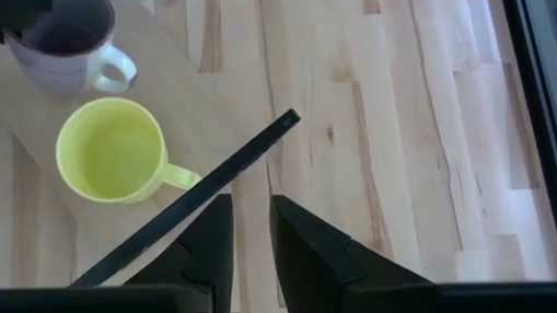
1. Robot, how far forward along the tool axis is the white handle near (113,67) from your fingertips?
A. 0.512 m
B. 0.235 m
B
2. Must the jaws be moved left so they line up with the white handle near (113,67)?
A. Yes
B. No
A
3. How far are the pincers' tips from the purple mug near (65,41)?
A. 0.322 m
B. 0.219 m
A
